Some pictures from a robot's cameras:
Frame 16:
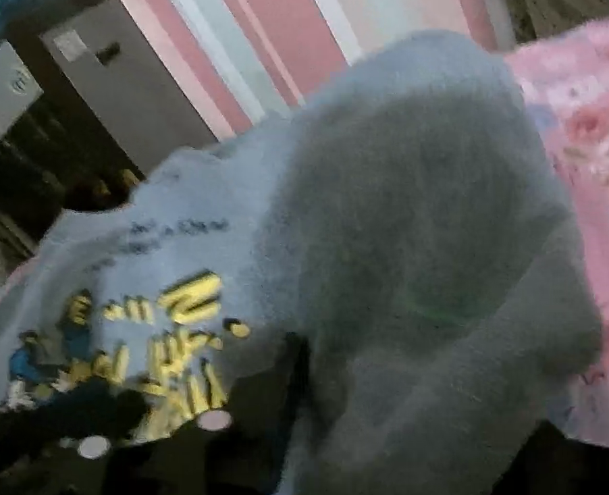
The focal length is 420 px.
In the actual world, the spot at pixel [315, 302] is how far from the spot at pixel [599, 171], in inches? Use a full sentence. The real-world distance between the spot at pixel [315, 302] and the spot at pixel [599, 171] is approximately 5.4in.
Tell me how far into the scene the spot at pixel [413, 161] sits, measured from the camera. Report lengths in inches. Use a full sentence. The spot at pixel [413, 161] has a depth from the camera of 4.5in.
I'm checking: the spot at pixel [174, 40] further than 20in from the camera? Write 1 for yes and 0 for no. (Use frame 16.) 1
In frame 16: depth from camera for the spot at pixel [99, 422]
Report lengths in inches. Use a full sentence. The spot at pixel [99, 422] is at a depth of 6.4in.
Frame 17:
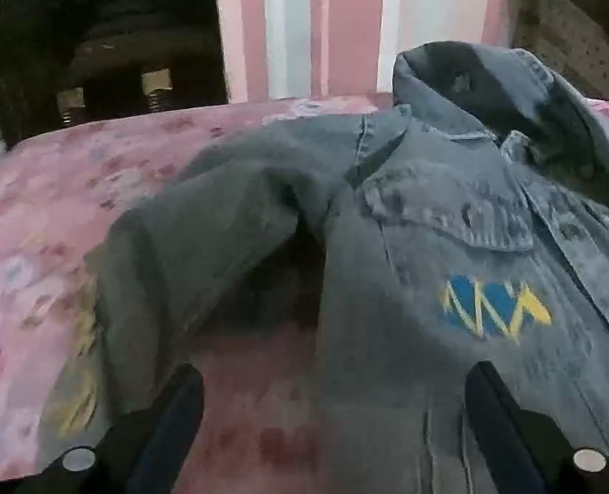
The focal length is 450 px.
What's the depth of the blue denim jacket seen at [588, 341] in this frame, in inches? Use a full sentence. The distance from the camera to the blue denim jacket seen at [588, 341] is 9.1in.
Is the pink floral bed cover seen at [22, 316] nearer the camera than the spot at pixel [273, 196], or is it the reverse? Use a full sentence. Measured from the camera, the closer of the pink floral bed cover seen at [22, 316] and the spot at pixel [273, 196] is the spot at pixel [273, 196].
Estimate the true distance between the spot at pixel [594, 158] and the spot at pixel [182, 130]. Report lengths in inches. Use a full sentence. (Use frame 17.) A string stretched from the spot at pixel [594, 158] to the spot at pixel [182, 130] would measure 15.5in.
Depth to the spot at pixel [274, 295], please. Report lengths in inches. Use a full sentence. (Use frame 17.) By my estimate, the spot at pixel [274, 295] is 11.1in from the camera.
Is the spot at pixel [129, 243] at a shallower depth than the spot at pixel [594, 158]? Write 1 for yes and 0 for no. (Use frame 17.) 1
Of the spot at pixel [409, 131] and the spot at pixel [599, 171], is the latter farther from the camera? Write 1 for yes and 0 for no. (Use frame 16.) 1
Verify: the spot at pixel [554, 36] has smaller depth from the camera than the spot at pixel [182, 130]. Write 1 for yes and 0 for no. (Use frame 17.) 0
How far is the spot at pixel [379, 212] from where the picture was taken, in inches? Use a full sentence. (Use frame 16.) From the lens, the spot at pixel [379, 212] is about 4.5in away.
